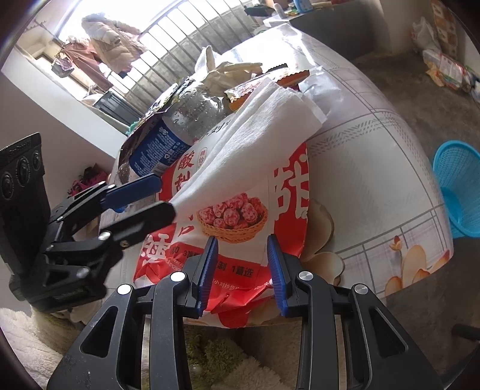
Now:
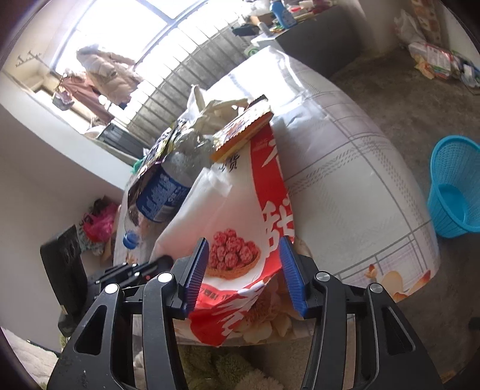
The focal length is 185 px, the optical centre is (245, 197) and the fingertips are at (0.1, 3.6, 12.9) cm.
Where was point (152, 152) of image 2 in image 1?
[153, 107]
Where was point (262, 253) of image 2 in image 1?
[270, 214]
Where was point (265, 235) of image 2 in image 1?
[273, 193]
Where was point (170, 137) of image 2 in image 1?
[175, 91]
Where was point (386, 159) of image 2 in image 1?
[406, 136]
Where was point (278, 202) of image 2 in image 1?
[294, 158]
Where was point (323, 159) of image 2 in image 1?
[344, 125]
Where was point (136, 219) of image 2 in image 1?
[126, 177]
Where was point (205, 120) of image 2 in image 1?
[216, 77]
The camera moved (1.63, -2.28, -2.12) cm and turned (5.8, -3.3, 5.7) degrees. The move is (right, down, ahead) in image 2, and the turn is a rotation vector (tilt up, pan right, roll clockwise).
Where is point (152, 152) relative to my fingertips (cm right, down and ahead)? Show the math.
In image 1: (153, 107)
Lens distortion: too large to triangulate
Estimated depth ≈ 26.3 cm
Right of the camera ≈ -14.9 cm
Down from the camera ≈ -7.2 cm
Offset = (right, down, depth) - fingertips = (-14.9, -7.2, 26.3) - (0.1, 3.6, 12.9) = (-15.0, -10.8, 13.4) cm
Between the fingers? no
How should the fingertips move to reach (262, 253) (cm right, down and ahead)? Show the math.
In image 1: (270, 214)
Lens distortion: small
Corrected for the turn = (270, 214) rotated by (-5.8, 3.3, -5.7) degrees = (284, 230)
Shift in y = 230 - 253 = -23 px
Pixels from centre = 230 - 197 = 33 px
Depth = (focal length * move down - pixels from centre * move ahead) / shift = (185 * (-2.28) - 33 * (-2.12)) / (-23) = (-421.8 - (-69.96)) / (-23) = -351.84 / (-23) = 15.3 cm
Right of the camera ≈ 1.5 cm
Down from the camera ≈ 4.8 cm
Offset = (right, down, depth) - fingertips = (1.5, 4.8, 15.3) - (0.1, 3.6, 12.9) = (1.4, 1.2, 2.4) cm
Between the fingers? no
